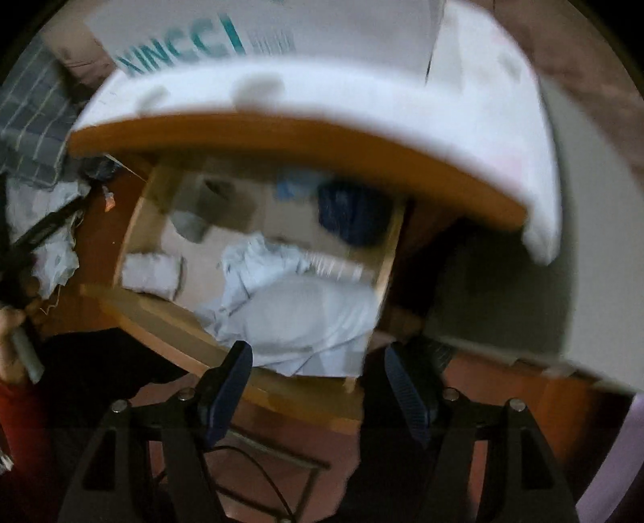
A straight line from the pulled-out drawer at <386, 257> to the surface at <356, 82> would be 18 cm long.
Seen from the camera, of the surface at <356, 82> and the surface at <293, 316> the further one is the surface at <293, 316>.
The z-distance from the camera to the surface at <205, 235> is 35 cm.
